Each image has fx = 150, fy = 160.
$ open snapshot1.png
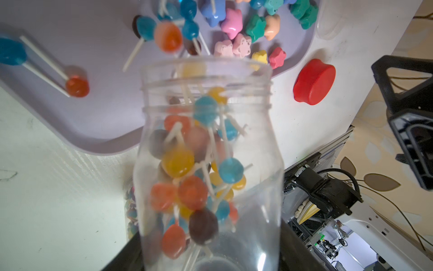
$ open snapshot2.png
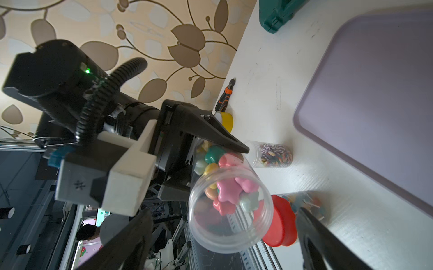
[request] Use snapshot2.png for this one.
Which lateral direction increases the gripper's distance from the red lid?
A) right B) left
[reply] B
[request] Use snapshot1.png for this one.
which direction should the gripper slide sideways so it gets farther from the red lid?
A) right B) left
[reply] B
